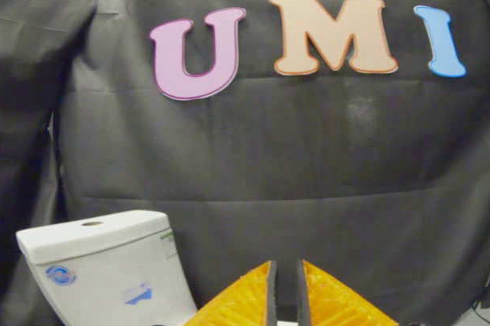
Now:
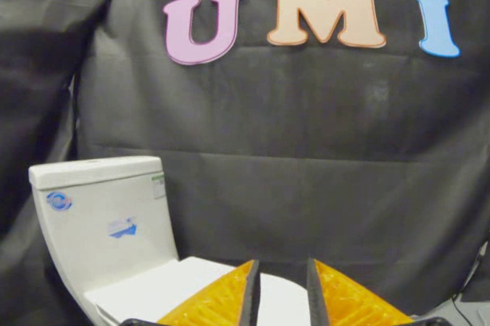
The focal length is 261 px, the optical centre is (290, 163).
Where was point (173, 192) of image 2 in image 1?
[183, 248]
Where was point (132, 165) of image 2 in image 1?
[138, 226]
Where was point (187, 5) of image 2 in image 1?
[178, 30]
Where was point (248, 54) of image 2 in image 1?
[251, 86]
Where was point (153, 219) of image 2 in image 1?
[168, 280]
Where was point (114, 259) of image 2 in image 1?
out of view
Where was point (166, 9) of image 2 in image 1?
[154, 34]
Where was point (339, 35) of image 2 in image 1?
[351, 61]
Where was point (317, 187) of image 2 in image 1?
[339, 225]
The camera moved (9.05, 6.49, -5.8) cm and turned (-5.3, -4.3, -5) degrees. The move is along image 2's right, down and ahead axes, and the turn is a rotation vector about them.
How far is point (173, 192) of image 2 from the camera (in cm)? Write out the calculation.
Same point in image 1: (183, 248)
Lens distortion: too large to triangulate
Estimated depth ≈ 76.0 cm
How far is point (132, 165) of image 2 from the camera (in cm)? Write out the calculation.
Same point in image 1: (138, 226)
Lens distortion: too large to triangulate
Estimated depth ≈ 53.1 cm
